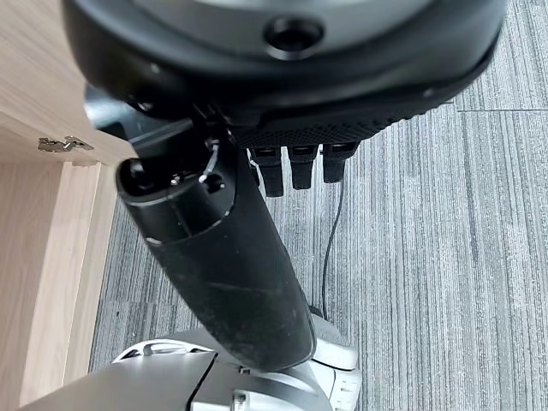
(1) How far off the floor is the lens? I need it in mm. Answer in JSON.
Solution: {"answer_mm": 567}
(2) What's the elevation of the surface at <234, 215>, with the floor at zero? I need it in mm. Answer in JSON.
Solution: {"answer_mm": 504}
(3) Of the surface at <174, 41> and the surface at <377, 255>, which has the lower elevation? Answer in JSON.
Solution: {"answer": "surface at <377, 255>"}
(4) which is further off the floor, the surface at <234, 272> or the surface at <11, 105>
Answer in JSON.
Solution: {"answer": "surface at <234, 272>"}
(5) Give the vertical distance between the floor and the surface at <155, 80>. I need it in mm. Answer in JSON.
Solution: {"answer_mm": 528}
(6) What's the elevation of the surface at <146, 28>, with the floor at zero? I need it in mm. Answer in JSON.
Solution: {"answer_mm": 535}
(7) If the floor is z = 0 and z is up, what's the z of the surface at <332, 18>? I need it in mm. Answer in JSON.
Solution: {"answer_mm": 532}
